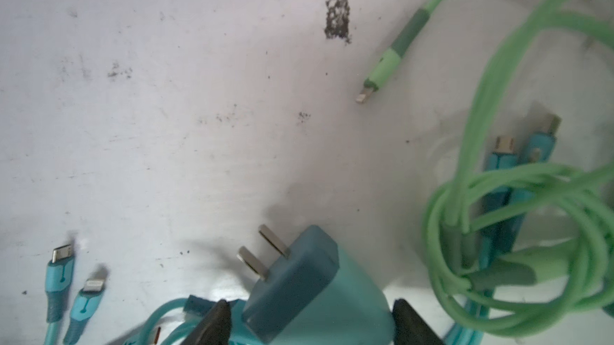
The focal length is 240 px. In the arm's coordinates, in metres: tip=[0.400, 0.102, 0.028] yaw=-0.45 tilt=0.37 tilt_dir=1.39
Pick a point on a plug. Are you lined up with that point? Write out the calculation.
Plug: pixel (317, 313)
Spot straight below the gripper: (310, 311)
Gap right in the picture ≈ 0.004 m
Gap up in the picture ≈ 0.008 m
Picture right, in the arm's axes = (cos(yaw), sin(yaw)) = (cos(-0.45), sin(-0.45)) = (0.900, -0.435)
Picture up, in the arm's axes = (-sin(yaw), cos(yaw)) = (0.435, 0.900)
Move = gap right × picture right + gap up × picture up = 0.004 × (0.900, -0.435) + 0.008 × (0.435, 0.900) = (0.007, 0.005) m
Target = tip + move = (0.400, 0.102) + (0.007, 0.005) = (0.407, 0.107) m
Distance to move = √(0.007² + 0.005²) = 0.009 m
Lined up (within 0.02 m)? 0.009 < 0.02, so yes
